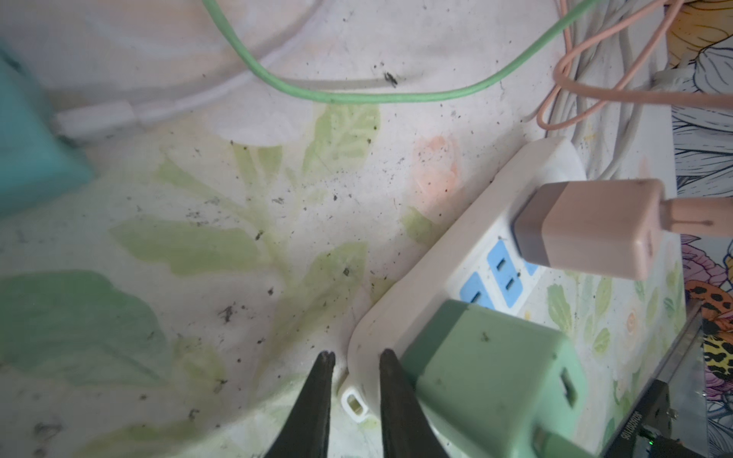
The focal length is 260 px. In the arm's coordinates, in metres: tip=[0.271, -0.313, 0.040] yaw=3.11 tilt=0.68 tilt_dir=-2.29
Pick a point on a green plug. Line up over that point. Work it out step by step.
Green plug: pixel (495, 381)
Going straight down, the gripper lands at: (327, 341)
Error right in the picture ≈ 0.028 m
Error up in the picture ≈ 0.007 m, ignoring height (the point only appears below the landing spot because of the viewpoint)
Picture right, in the arm's axes = (cos(yaw), sin(yaw)) = (cos(3.11), sin(3.11)) = (-1.000, 0.032)
Picture up, in the arm's axes = (-sin(yaw), cos(yaw)) = (-0.032, -1.000)
Move = error right · picture right + error up · picture up = 0.028 · (-1.000, 0.032) + 0.007 · (-0.032, -1.000) = (-0.028, -0.006) m
Goal = tip + move = (0.271, -0.313) + (-0.028, -0.006) = (0.243, -0.319) m
Length of the move = √((-0.028)² + (-0.006)²) = 0.029 m
Already lined up (within 0.02 m)? 0.029 ≥ 0.02, so no
